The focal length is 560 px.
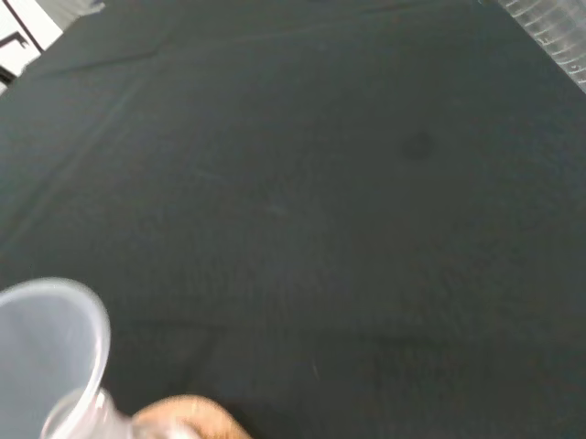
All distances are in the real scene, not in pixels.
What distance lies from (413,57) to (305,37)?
13.3 cm

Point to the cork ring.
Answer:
(188,419)

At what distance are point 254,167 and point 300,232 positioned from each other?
9.0 cm

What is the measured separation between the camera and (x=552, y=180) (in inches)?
12.74

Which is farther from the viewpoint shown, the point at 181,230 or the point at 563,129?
the point at 181,230

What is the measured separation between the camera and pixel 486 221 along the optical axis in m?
0.319

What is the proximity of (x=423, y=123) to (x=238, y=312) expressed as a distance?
0.616 ft

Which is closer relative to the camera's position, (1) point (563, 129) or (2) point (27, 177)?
(1) point (563, 129)

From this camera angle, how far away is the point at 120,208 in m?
0.454

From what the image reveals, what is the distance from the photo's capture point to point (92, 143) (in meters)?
0.548

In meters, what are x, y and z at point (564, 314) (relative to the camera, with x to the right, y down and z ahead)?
(0.127, 0.044, 0.266)

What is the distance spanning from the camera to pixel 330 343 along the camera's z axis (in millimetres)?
298

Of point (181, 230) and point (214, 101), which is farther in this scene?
point (214, 101)

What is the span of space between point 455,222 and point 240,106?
0.249m

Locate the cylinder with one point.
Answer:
[548, 32]

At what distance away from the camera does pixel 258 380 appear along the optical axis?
0.297 m

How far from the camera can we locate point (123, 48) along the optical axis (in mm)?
695

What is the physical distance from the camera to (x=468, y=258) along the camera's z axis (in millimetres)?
306

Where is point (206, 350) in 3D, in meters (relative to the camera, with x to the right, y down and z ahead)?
(-0.051, 0.075, 0.322)
